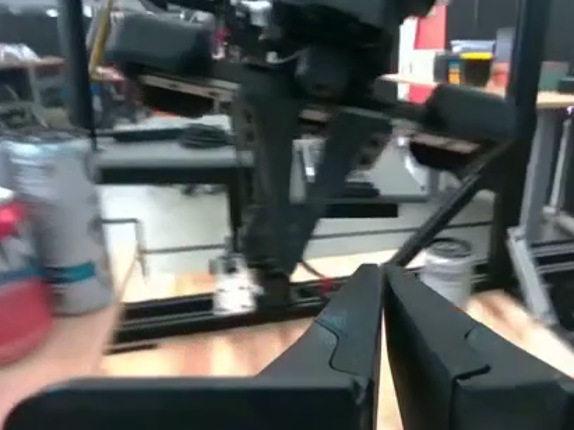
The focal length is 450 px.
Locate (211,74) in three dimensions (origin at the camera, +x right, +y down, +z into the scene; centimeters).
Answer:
(-3.3, -6.2, 20.4)

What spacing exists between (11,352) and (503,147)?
0.363 meters

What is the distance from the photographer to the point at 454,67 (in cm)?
260.6

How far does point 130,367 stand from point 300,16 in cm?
52.2

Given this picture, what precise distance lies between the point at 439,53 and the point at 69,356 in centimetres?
281.1

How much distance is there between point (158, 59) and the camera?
7.60 inches

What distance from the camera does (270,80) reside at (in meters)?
0.201

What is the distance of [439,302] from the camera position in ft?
0.265

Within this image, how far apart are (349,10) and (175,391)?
14.6 cm

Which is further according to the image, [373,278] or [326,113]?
[326,113]

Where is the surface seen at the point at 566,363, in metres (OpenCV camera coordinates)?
(0.349, 0.187, 0.529)

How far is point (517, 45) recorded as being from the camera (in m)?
0.571

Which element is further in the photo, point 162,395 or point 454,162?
point 454,162

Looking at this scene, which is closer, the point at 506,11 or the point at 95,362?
the point at 95,362

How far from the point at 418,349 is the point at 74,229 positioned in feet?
1.226

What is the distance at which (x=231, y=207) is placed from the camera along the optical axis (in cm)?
95.5

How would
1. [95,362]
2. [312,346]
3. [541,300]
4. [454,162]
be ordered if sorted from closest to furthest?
[312,346], [454,162], [95,362], [541,300]

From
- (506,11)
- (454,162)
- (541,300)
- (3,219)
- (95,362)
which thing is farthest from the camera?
(506,11)

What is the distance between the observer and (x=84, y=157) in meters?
0.387

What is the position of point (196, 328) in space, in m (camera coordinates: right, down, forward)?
(-0.120, 0.153, 0.632)

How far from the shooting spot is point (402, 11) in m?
0.161

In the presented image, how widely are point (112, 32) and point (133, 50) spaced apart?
0.013m

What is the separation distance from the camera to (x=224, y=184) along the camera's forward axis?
3.158 ft
